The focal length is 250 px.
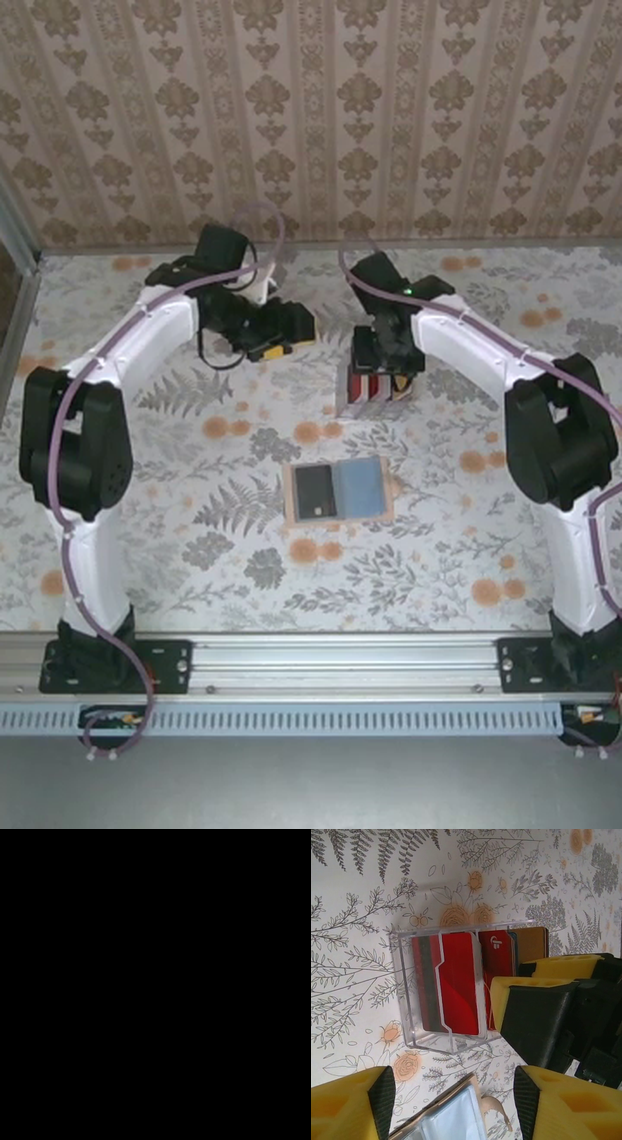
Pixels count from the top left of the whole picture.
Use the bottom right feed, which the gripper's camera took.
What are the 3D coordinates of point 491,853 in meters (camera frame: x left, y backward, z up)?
(-0.027, -0.277, 0.143)

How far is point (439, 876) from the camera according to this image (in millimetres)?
233

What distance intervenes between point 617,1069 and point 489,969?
4.57 inches

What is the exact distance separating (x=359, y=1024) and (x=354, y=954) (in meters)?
0.056

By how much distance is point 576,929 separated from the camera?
1.427ft

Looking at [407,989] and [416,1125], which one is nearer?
[407,989]

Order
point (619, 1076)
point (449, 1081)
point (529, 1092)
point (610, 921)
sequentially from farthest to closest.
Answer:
point (610, 921), point (449, 1081), point (619, 1076), point (529, 1092)

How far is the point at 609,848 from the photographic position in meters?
0.485

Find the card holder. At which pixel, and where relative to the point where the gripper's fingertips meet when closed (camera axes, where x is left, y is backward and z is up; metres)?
(447, 1124), offset (0.016, -0.177, -0.117)

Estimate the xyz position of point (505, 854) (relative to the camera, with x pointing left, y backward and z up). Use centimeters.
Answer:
(-4.4, -29.2, 14.9)

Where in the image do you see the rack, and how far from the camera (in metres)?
(402, 991), 0.219 metres

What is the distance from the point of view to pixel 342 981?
0.185m

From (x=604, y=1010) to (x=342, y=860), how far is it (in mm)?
194

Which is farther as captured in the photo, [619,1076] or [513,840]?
[513,840]

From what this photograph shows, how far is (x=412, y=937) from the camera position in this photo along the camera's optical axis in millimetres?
212

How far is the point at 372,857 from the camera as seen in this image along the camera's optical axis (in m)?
0.189

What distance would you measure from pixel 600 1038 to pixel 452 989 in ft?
0.365

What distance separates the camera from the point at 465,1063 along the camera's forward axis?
0.287m

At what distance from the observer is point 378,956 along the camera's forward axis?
20.1 cm
